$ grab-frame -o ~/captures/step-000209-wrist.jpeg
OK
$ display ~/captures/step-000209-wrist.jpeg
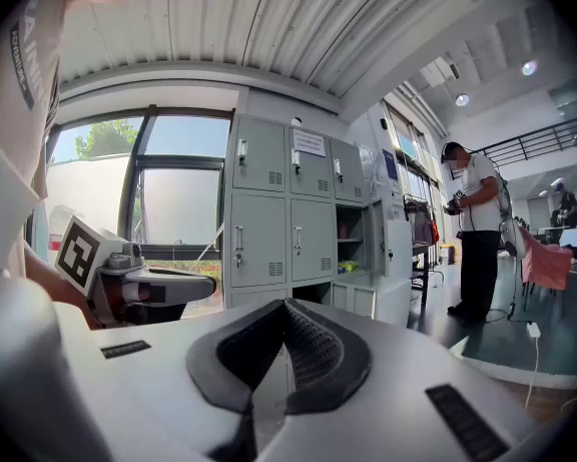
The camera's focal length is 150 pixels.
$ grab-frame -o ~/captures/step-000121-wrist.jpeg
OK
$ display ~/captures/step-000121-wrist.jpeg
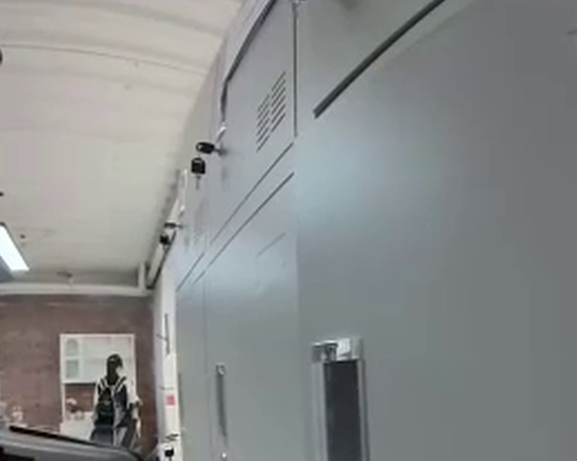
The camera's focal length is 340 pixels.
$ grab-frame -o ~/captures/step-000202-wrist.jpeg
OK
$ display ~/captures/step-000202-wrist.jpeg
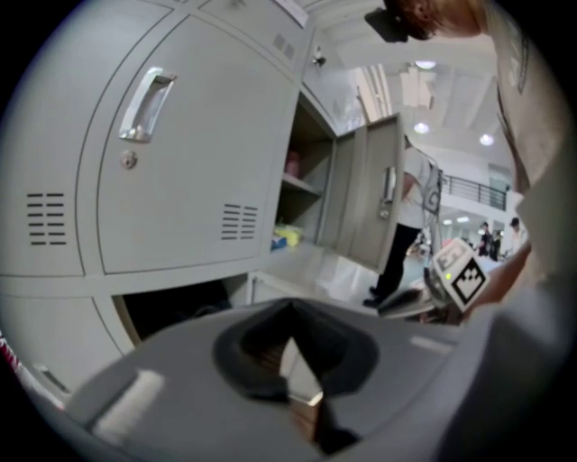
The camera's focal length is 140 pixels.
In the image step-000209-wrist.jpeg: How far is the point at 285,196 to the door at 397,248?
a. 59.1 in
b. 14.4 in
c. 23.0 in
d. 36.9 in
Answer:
d
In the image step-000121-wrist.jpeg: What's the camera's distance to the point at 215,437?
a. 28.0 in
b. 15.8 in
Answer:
b
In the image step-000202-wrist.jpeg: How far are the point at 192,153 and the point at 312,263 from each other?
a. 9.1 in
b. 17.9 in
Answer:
b
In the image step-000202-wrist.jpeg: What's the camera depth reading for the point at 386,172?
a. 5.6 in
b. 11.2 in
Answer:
b
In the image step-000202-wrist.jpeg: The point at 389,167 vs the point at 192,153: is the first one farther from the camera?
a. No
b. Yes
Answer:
b
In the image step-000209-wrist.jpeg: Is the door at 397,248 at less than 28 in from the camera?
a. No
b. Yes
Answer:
a
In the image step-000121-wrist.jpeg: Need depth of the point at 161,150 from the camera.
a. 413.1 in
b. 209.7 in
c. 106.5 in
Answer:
c
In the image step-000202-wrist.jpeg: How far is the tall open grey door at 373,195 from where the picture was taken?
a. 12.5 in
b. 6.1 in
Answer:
a
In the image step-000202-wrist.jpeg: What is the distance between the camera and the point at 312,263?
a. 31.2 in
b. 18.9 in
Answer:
b
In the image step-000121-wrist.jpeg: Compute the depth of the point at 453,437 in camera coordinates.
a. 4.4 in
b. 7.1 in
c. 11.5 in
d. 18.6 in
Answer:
a
